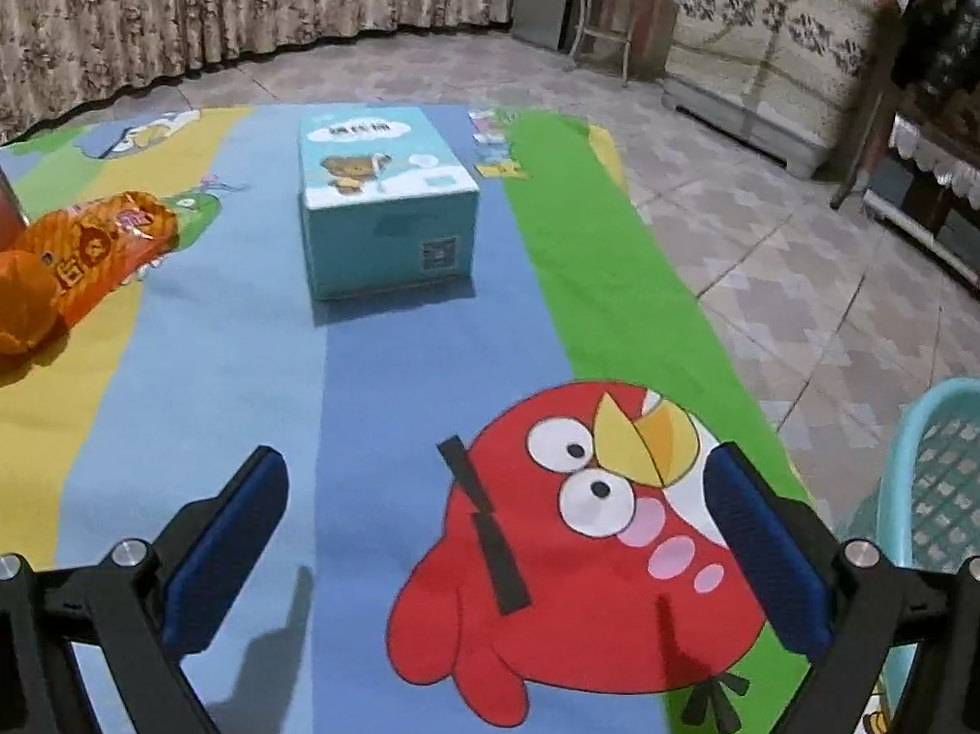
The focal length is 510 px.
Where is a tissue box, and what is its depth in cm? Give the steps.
Pixel: (388, 194)
Endpoints: (301, 207), (476, 184)
Apparent span = sqrt((476 - 301)^2 + (207 - 184)^2) = 177 px
Physical span ≈ 7.0 cm
Depth = focal length * physical span / apparent span = 510 * 7.0 / 177 = 20.2 cm
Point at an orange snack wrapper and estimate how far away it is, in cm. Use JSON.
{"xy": [76, 253], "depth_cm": 18.8}
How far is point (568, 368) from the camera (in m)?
0.196
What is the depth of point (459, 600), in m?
0.125
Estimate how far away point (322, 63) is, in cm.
197.5
